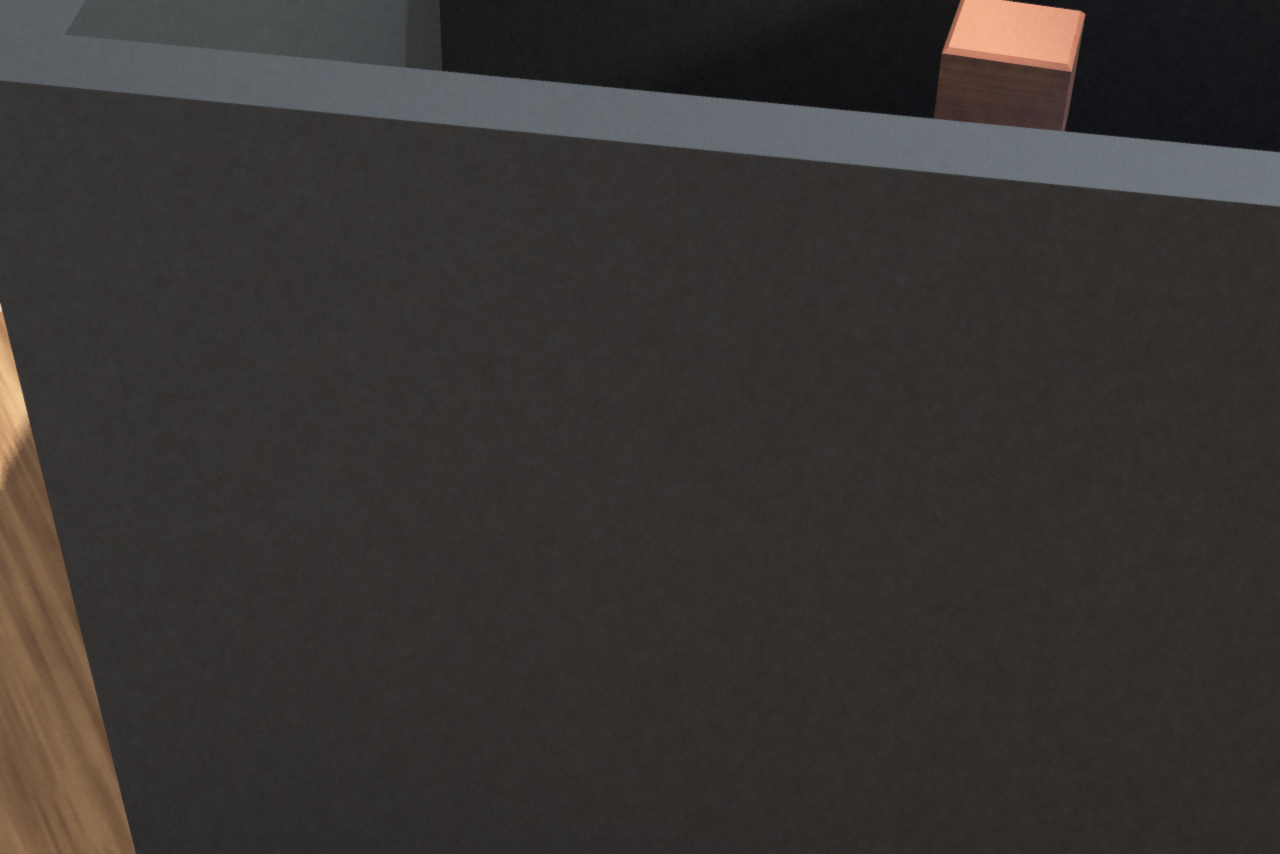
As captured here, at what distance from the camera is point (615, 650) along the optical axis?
1.182 feet

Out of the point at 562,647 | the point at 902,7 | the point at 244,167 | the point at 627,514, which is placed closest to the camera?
the point at 244,167

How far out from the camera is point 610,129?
28.4 cm

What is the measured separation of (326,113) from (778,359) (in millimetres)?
80

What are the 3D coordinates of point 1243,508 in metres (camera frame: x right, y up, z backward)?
(0.099, -0.013, -0.317)

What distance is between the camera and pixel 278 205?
0.977ft

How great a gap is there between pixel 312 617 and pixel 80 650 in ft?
0.499

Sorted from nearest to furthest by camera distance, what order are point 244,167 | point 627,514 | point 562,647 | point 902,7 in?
1. point 244,167
2. point 627,514
3. point 562,647
4. point 902,7

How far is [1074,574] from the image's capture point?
33.2 centimetres

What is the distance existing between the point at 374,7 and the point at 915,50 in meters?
0.175

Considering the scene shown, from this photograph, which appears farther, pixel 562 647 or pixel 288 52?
pixel 288 52

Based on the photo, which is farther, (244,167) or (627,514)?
(627,514)

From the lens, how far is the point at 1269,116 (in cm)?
59.5

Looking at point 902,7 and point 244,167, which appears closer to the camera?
point 244,167

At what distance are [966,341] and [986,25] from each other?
9.68 inches

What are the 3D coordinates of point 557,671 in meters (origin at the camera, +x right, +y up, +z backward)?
(-0.016, -0.046, -0.366)

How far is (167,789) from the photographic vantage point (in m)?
0.408

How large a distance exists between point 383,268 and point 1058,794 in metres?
0.169

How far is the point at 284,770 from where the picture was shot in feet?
1.307

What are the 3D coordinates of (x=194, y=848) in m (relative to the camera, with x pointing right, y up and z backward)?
(-0.097, -0.092, -0.422)

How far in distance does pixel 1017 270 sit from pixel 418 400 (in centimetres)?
10.1

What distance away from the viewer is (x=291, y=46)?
0.432 m

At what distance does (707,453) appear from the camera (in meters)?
0.323
